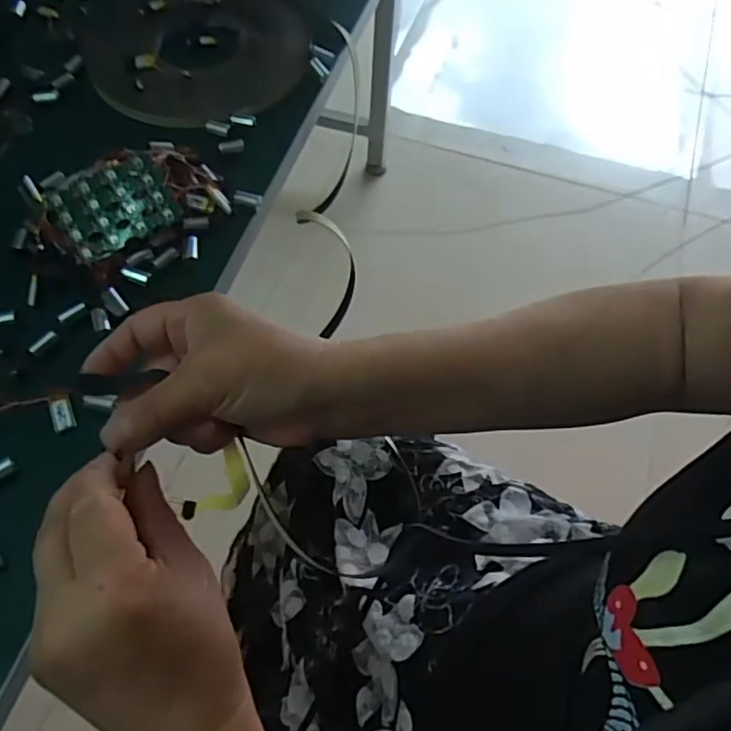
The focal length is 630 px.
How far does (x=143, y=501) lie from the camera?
268mm

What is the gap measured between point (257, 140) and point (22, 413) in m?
0.27

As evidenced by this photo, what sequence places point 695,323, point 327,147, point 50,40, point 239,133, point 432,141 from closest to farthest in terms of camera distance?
1. point 695,323
2. point 239,133
3. point 50,40
4. point 327,147
5. point 432,141

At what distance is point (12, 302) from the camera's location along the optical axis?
40.6 centimetres

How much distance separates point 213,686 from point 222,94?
1.418ft

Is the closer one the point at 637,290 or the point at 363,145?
the point at 637,290

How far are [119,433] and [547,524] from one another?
352 millimetres

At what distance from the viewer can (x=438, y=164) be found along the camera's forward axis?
145.8 cm

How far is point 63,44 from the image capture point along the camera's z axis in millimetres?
540

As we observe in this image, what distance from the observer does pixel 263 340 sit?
27.4 centimetres

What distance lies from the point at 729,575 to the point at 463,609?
0.23 m

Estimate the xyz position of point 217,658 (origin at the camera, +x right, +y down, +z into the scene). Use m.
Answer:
(-0.055, 0.108, 0.235)

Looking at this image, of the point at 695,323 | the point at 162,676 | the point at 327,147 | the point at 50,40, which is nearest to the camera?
the point at 162,676

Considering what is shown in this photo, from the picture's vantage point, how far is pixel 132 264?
42.8cm

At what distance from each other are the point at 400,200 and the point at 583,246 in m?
0.46

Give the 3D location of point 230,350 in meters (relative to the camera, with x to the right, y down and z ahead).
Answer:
(-0.058, -0.006, 0.267)

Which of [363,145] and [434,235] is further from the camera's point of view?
[434,235]

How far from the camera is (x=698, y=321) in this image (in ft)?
1.03

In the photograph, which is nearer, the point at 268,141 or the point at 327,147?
the point at 268,141

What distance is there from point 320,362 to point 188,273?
7.84 inches

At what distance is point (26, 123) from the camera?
19.55 inches

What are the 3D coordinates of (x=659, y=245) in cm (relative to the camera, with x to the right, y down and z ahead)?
(71.0, -29.2, 156.6)

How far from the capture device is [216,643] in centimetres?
23.6
